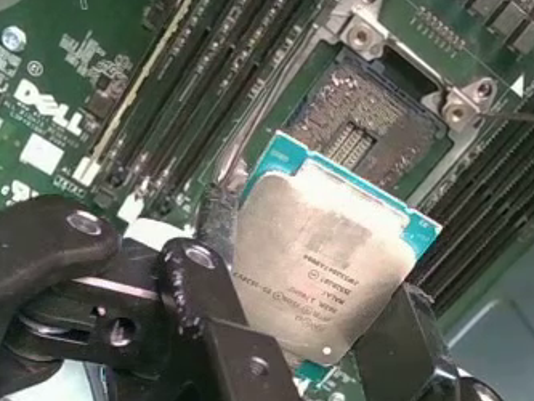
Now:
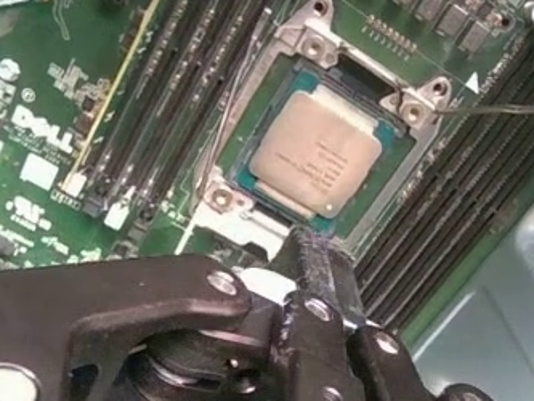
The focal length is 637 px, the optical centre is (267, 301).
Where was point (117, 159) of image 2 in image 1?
[133, 146]
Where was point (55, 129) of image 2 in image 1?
[63, 108]
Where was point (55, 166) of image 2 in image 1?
[60, 148]
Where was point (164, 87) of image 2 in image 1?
[191, 69]
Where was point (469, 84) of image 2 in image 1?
[514, 87]
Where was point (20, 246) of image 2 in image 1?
hidden
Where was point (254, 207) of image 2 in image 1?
hidden
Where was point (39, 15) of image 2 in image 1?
out of view
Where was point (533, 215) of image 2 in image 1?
out of view
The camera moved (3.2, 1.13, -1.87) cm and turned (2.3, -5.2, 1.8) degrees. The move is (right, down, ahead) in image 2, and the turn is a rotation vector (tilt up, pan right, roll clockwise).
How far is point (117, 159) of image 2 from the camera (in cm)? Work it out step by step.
In image 1: (133, 146)
Lens distortion: small
Without the rotation = (133, 146) rotated by (-2.3, 5.2, -1.8) degrees = (189, 178)
Disparity in x = 189 − 117 = 72 px
Pixels from centre = 189 − 267 = -78 px
Depth = (focal length × move right − pixels from centre × move ahead) / disparity = (637 × 3.2 − (-78) × (-1.87)) / 72 = (2038.4 − 145.86) / 72 = 1892.54 / 72 = 26.3 cm
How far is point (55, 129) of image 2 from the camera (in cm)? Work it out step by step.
In image 1: (63, 108)
Lens distortion: small
Without the rotation = (63, 108) rotated by (-2.3, 5.2, -1.8) degrees = (122, 145)
Disparity in x = 122 − 55 = 67 px
Pixels from centre = 122 − 267 = -145 px
Depth = (focal length × move right − pixels from centre × move ahead) / disparity = (637 × 3.2 − (-145) × (-1.87)) / 67 = (2038.4 − 271.15) / 67 = 1767.25 / 67 = 26.4 cm
